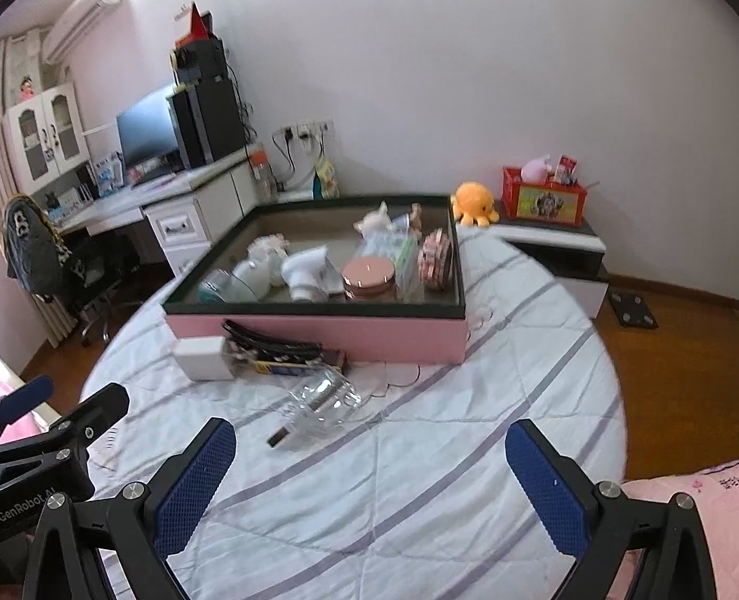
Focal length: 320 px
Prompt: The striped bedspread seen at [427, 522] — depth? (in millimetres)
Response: 154mm

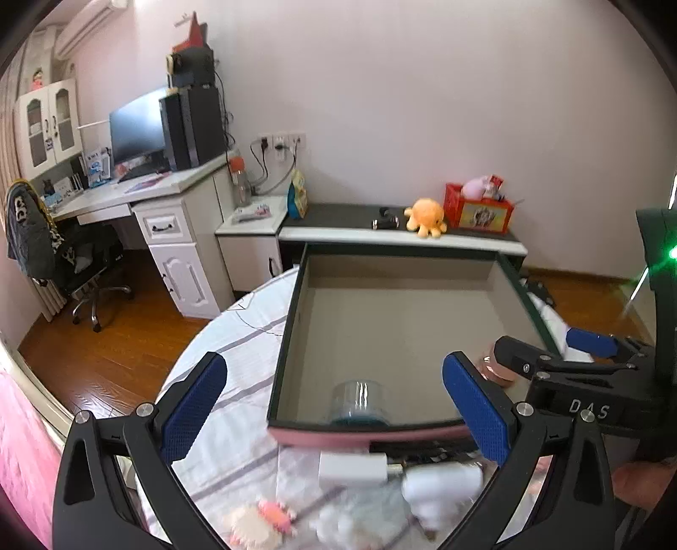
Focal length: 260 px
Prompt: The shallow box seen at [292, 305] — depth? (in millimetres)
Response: 257mm

